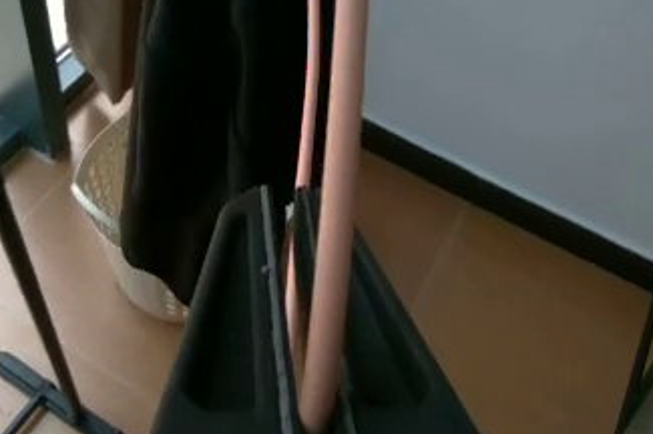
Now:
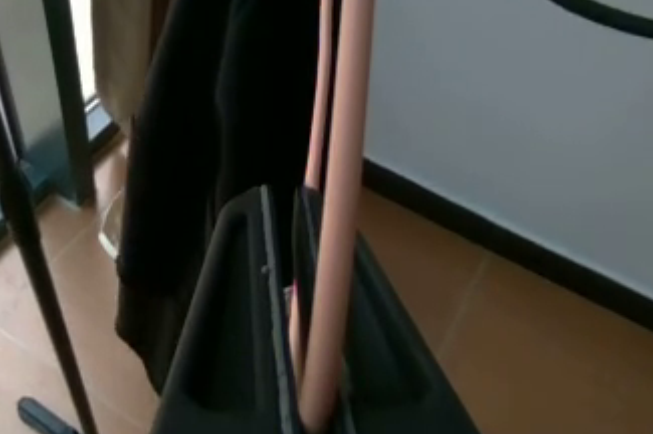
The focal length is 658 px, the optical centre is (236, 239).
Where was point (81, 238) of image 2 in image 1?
[55, 190]
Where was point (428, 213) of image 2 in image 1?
[408, 165]
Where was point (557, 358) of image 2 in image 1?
[533, 308]
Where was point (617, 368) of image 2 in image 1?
[592, 318]
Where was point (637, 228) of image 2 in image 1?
[616, 178]
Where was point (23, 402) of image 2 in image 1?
out of view
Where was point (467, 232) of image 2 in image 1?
[446, 183]
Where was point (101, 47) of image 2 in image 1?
out of view
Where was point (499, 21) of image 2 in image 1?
out of view
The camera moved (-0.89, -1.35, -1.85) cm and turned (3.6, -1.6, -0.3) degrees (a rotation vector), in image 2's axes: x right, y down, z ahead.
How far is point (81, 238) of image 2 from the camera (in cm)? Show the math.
Match in image 1: (55, 190)
Lens distortion: small
Corrected for the turn = (55, 190) rotated by (-3.6, 1.6, 0.3) degrees = (75, 231)
Parallax in y = 231 - 238 = -7 px, too small to triangulate
Depth by eye: about 158.5 cm
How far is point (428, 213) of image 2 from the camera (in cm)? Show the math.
Match in image 1: (408, 165)
Lens distortion: small
Corrected for the turn = (408, 165) rotated by (-3.6, 1.6, 0.3) degrees = (427, 207)
Parallax in y = 207 - 213 = -6 px, too small to triangulate
Depth by eye: about 166.6 cm
